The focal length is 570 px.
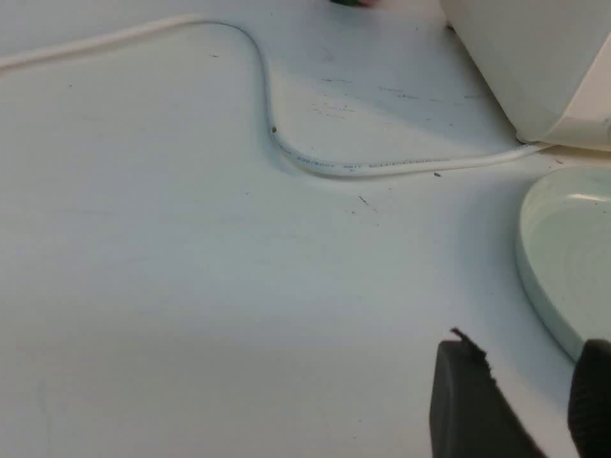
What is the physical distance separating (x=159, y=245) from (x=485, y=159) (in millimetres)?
218

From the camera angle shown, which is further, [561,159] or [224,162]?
[561,159]

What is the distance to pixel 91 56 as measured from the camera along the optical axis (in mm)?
336

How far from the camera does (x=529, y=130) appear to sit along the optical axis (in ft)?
1.232

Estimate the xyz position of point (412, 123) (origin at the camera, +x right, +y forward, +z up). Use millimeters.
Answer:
(70, 377, 69)

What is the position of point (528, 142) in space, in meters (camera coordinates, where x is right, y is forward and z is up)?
(0.150, 0.390, 0.059)

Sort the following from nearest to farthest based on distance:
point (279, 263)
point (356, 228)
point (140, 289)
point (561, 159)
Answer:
point (140, 289), point (279, 263), point (356, 228), point (561, 159)

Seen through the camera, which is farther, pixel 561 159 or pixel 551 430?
pixel 561 159

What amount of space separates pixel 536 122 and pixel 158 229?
252 millimetres

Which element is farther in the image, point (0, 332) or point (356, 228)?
point (356, 228)

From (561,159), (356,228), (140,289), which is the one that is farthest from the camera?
(561,159)

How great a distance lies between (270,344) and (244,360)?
1.3cm

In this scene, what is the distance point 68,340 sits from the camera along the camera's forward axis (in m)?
0.205

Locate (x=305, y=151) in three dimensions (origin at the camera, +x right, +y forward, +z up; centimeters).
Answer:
(0.0, 32.4, 4.4)

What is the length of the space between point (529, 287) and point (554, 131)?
12.3cm

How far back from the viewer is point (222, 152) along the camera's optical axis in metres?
0.304

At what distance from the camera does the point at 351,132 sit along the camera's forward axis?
0.350m

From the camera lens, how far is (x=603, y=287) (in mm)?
298

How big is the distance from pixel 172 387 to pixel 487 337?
140mm

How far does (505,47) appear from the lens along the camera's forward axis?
1.316 ft

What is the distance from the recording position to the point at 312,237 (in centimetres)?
27.6

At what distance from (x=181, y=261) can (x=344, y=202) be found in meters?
0.096

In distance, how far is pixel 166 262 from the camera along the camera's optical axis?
24.1 centimetres
